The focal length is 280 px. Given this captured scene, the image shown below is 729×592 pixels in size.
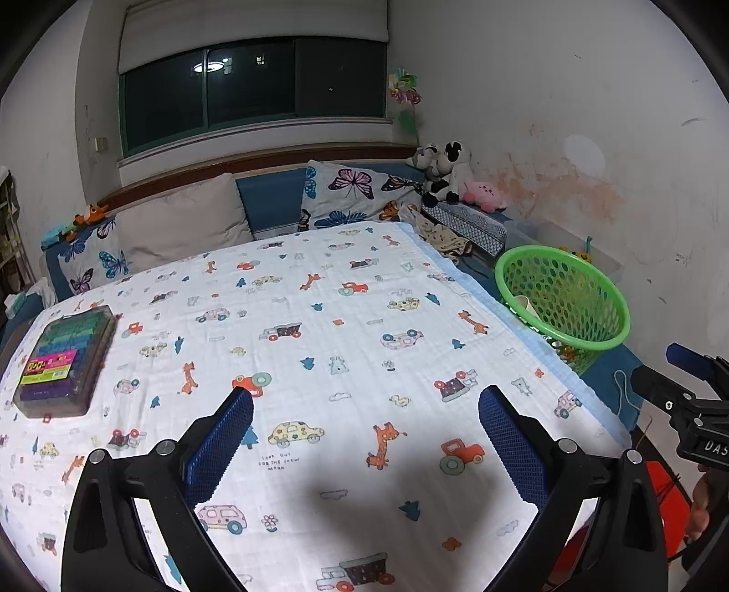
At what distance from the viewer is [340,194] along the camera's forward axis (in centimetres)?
118.5

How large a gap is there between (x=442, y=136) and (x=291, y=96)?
113.2cm

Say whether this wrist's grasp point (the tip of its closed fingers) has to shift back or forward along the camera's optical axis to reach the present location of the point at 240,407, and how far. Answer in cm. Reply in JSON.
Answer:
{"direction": "back", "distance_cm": 3.3}

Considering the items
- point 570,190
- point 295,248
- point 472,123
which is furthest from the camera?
point 472,123

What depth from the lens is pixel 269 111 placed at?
157.2 centimetres

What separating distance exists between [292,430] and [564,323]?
0.588 m

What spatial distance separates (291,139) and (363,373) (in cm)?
190.0

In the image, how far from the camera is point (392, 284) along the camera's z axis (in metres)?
0.442

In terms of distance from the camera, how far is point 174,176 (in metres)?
1.141

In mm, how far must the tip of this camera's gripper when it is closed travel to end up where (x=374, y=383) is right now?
163

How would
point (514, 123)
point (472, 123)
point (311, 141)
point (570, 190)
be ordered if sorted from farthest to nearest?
point (311, 141)
point (472, 123)
point (514, 123)
point (570, 190)

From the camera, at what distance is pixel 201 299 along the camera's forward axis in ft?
1.325

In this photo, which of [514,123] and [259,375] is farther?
[514,123]

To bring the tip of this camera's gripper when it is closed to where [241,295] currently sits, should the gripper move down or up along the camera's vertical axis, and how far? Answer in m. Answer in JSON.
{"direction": "up", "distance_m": 0.057}

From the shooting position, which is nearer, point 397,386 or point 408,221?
point 397,386

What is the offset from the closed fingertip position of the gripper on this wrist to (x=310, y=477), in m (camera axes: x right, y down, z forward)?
(-0.044, 0.105, 0.072)

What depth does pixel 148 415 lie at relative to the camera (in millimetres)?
231

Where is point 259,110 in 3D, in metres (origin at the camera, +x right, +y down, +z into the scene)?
(-0.744, -1.428, 1.539)

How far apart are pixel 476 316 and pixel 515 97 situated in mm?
1218

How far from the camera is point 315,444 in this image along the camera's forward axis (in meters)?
0.228

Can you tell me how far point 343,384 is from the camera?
28.4 centimetres

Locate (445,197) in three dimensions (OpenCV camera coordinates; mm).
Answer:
(413, -566, 1291)

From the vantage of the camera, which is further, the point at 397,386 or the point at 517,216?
the point at 517,216

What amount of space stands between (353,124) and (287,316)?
193.7cm

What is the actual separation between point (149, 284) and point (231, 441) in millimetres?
541

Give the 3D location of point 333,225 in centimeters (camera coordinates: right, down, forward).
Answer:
(-13.4, -37.5, 120.1)

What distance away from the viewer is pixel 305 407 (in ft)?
0.854
